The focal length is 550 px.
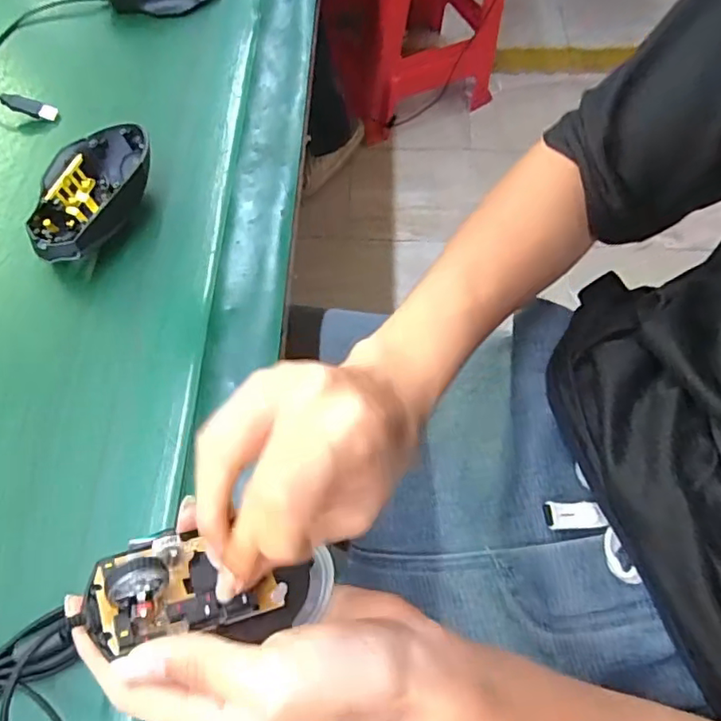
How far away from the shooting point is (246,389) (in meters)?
0.244

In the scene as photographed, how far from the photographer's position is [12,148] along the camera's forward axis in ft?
1.382

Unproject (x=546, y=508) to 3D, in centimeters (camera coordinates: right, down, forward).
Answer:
(10.4, 8.6, 34.8)

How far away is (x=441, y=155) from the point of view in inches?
58.47

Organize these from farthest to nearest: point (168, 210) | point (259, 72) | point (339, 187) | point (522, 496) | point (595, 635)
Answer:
point (339, 187), point (259, 72), point (168, 210), point (522, 496), point (595, 635)

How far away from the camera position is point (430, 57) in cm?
141.3

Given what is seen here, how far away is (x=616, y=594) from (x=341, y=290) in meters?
0.978

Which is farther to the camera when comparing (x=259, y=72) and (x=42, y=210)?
(x=259, y=72)

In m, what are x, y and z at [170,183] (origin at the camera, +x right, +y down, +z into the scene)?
(-0.152, -0.141, 0.414)

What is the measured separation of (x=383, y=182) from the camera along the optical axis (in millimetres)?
1387

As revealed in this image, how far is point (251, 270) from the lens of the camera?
38.5cm

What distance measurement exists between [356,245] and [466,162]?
35.5 cm

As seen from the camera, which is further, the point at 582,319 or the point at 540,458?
the point at 582,319

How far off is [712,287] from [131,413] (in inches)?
14.25

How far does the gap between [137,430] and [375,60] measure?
1.696 m

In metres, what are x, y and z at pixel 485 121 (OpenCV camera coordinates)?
(0.309, -0.631, 1.517)

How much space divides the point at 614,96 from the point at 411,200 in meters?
1.051

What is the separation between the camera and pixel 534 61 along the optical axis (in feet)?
5.491

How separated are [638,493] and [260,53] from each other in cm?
44.4

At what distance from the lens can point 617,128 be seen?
0.329m

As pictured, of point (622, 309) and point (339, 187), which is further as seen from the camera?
point (339, 187)

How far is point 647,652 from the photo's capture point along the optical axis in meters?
0.325

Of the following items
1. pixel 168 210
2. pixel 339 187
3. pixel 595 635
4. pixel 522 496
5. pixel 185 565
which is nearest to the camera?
pixel 185 565
